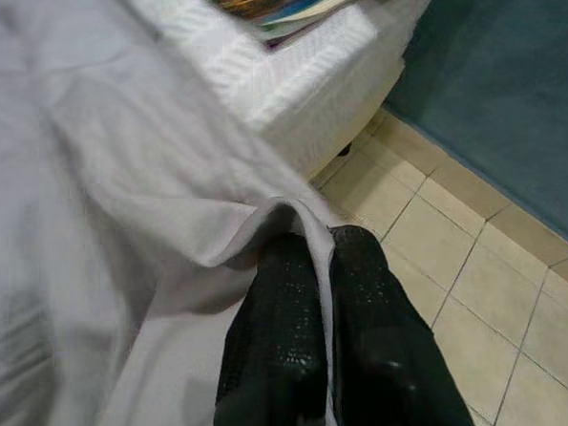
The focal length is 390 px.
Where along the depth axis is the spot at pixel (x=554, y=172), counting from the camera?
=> About 87.6 cm.
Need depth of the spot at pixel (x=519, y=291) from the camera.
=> About 95.0 cm.
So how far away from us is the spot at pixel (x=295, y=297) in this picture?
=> About 6.4 cm.
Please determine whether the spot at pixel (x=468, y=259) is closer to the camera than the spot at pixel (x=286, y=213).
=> No.
